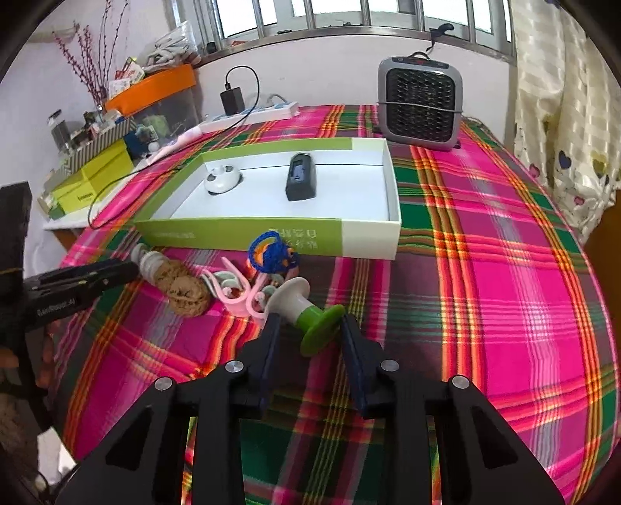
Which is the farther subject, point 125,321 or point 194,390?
point 125,321

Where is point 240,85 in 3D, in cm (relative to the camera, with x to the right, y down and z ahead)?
(-20.0, -50.7, 53.6)

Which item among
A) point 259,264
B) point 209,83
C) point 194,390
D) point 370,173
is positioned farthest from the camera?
point 209,83

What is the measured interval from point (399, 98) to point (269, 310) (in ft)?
0.999

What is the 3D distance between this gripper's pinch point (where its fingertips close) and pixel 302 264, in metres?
0.057

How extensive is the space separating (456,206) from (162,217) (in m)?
0.310

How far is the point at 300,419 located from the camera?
0.344 ft

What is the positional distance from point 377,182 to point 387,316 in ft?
0.487

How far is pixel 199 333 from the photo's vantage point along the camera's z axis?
0.478 ft

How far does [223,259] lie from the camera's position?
0.548 feet

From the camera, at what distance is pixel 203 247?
7.76 inches

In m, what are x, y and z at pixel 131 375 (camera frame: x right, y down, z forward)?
(-0.130, 0.085, 0.124)

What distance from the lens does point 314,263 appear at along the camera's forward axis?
17.3 cm

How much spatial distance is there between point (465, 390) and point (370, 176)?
0.225 m

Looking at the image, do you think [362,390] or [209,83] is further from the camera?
[209,83]

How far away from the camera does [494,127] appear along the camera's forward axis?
43.6 centimetres

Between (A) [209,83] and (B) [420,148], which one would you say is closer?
(B) [420,148]

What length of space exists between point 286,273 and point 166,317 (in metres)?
0.102

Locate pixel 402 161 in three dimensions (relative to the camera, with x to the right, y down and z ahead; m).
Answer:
(0.117, -0.124, 0.264)

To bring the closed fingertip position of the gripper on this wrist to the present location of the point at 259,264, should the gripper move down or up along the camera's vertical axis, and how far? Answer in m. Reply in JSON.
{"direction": "up", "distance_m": 0.034}

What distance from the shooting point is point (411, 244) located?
174 millimetres

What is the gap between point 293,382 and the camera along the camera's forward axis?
0.120 metres

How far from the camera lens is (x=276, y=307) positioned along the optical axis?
0.114 m

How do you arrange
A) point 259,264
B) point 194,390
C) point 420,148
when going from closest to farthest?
point 194,390 → point 259,264 → point 420,148

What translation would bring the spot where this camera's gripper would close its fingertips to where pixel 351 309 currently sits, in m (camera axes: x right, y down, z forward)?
(0.025, -0.006, 0.016)

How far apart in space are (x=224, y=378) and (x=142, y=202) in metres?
0.354

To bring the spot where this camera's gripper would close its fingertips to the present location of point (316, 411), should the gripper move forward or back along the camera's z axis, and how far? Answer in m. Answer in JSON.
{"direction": "back", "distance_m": 0.022}
